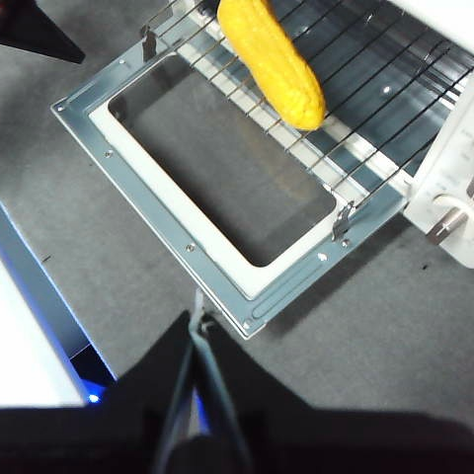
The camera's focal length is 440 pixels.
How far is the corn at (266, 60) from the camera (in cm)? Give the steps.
True span: about 3.6 cm
Edge pixels: (250, 72), (292, 43)
Span in the image = sqrt((292 - 250)^2 + (72 - 43)^2) = 51 px
Distance = focal length * true span / span in the image = 440 * 3.6 / 51 = 31.1 cm
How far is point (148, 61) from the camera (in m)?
0.432
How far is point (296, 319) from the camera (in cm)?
36.6
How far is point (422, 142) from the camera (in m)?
0.388
